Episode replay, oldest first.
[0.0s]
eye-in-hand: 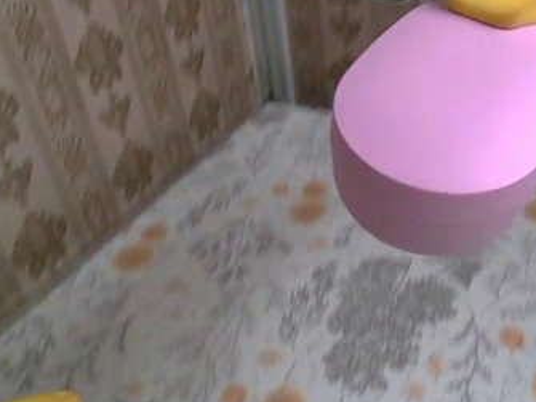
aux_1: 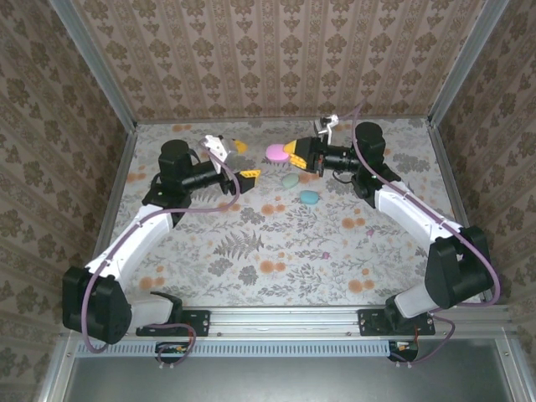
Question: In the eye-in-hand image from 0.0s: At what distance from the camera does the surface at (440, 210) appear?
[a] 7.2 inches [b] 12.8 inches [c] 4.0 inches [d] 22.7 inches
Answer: c

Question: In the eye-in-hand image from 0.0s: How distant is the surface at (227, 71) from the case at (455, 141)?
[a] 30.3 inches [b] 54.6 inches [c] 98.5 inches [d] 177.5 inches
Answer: a

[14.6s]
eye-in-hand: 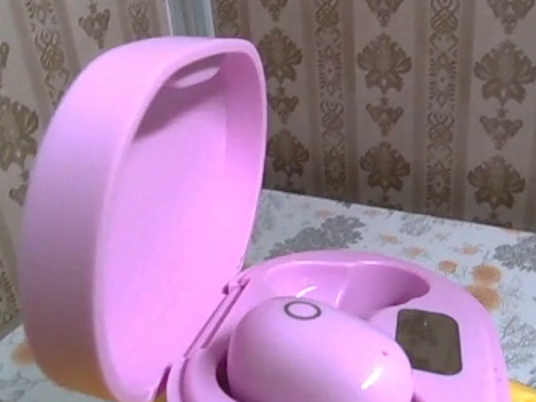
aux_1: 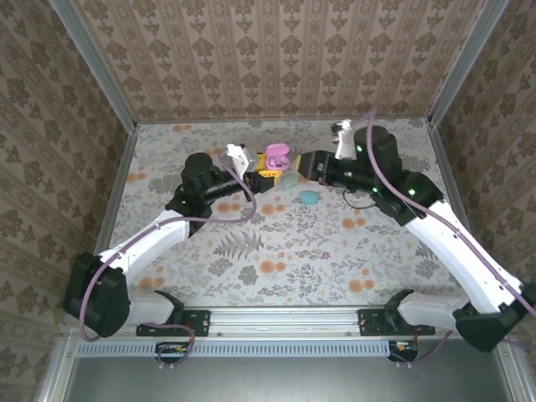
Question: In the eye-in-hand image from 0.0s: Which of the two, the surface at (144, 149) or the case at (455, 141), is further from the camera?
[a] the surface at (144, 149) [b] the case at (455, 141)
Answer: a

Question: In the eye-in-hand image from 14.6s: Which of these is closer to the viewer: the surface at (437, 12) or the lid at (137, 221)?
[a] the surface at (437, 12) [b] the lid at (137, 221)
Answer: b

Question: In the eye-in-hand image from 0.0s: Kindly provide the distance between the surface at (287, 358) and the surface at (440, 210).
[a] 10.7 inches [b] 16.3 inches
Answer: b

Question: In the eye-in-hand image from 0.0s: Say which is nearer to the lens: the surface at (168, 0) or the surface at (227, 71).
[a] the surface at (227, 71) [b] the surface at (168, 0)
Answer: b

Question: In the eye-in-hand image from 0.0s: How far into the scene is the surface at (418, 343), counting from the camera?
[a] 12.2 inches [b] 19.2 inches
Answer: b

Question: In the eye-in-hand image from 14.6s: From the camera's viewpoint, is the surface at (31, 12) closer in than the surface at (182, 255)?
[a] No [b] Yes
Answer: a

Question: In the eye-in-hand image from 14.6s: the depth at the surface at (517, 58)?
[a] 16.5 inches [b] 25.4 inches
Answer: b

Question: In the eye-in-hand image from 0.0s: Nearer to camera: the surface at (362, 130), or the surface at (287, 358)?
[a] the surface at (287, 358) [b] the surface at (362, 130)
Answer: b

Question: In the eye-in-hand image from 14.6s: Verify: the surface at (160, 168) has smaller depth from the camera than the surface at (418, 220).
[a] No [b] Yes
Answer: b

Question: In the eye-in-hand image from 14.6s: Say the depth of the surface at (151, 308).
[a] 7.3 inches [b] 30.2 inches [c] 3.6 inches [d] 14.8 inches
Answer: c

